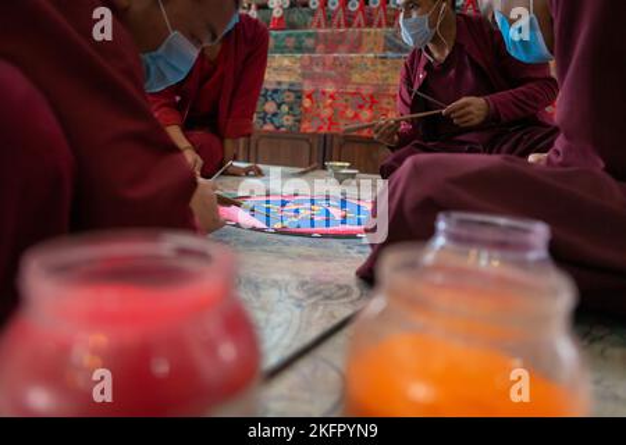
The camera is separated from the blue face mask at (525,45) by 1.45 meters.
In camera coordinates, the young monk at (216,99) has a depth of 2.53 meters.
